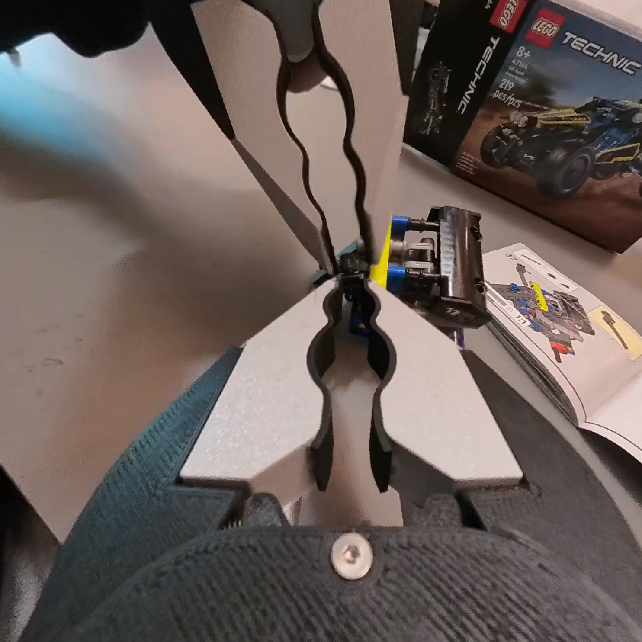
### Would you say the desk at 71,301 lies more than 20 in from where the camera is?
Nope

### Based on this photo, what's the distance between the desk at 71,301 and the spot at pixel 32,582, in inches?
4.6

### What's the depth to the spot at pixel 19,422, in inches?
6.0

